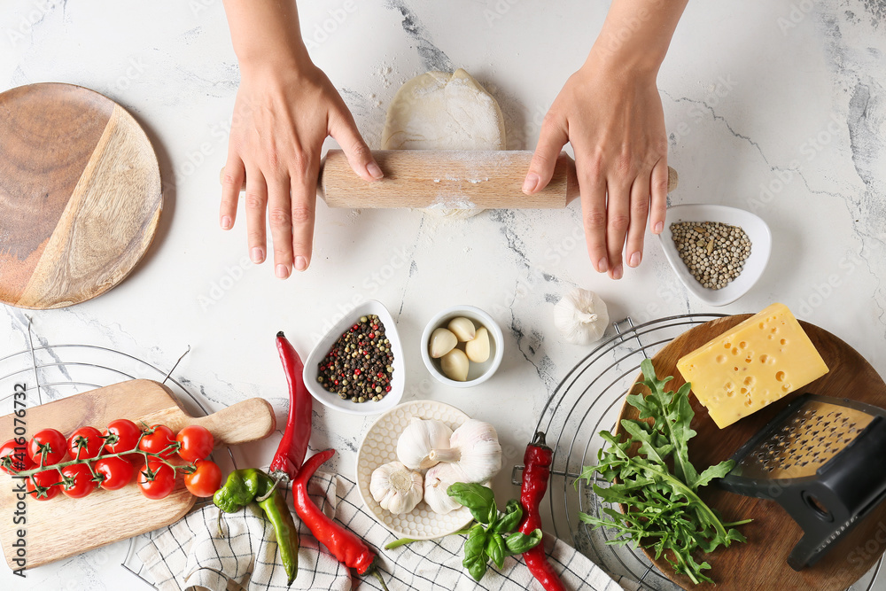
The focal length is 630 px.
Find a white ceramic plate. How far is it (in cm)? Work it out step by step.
Position in the image: (387, 452)
Endpoints: (398, 408), (415, 539)
Apparent size = √((415 − 398)² + (539 − 408)²) = 132 px
Real size ≈ 11.9 cm
Distance from the camera = focal length × real size ÷ apparent size = 630 × 11.9 ÷ 132 = 56.8 cm
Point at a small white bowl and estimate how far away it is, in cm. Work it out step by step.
Position in the image: (732, 220)
Endpoints: (666, 221), (762, 272)
Apparent size = √((762 − 666)² + (272 − 221)²) = 109 px
Real size ≈ 9.9 cm
Distance from the camera = focal length × real size ÷ apparent size = 630 × 9.9 ÷ 109 = 57.2 cm
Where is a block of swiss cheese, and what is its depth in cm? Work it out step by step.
Position in the image: (751, 366)
Endpoints: (693, 392), (808, 338)
Apparent size = √((808 − 693)² + (392 − 338)²) = 127 px
Real size ≈ 9.9 cm
Distance from the camera = focal length × real size ÷ apparent size = 630 × 9.9 ÷ 127 = 49.1 cm
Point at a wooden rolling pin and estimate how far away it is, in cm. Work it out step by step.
Position in the image: (447, 182)
Endpoints: (221, 174), (674, 182)
Apparent size = √((674 − 221)² + (182 − 174)²) = 453 px
Real size ≈ 38.8 cm
Distance from the camera = focal length × real size ÷ apparent size = 630 × 38.8 ÷ 453 = 54.0 cm
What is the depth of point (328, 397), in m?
0.58
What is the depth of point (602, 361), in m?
0.61
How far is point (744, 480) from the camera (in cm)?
47.8
